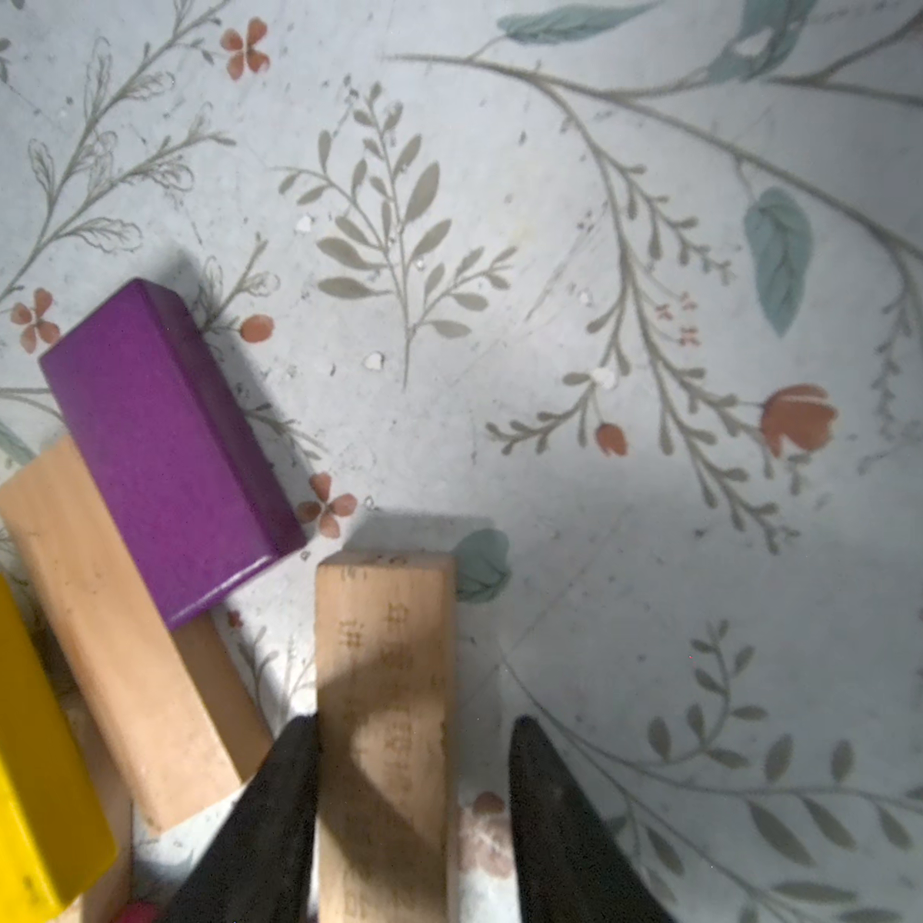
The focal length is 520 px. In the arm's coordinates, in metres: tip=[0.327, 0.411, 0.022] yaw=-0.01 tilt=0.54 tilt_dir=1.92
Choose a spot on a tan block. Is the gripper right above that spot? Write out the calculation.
Tan block: at (387, 622)
Spot straight below the gripper: (420, 748)
Error right in the image: about -0.004 m
Error up in the image: about 0.023 m
Image right, in the arm's axes = (cos(yaw), sin(yaw)) = (cos(-0.01), sin(-0.01)) = (1.000, -0.010)
Image up, in the arm's axes = (-sin(yaw), cos(yaw)) = (0.010, 1.000)
Move = error right * image right + error up * image up = -0.004 * (1.000, -0.010) + 0.023 * (0.010, 1.000) = (-0.004, 0.023) m
Goal = tip + move = (0.327, 0.411) + (-0.004, 0.023) = (0.323, 0.434) m
Distance to move = sqrt((-0.004)^2 + 0.023^2) = 0.023 m
Lined up (within 0.02 m)? 0.023 >= 0.02, so no
